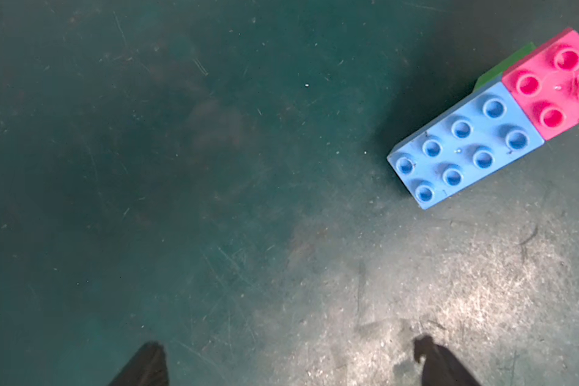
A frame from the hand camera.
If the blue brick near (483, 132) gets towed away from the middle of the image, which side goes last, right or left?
Left
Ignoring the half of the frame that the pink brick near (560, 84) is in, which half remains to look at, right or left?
Left
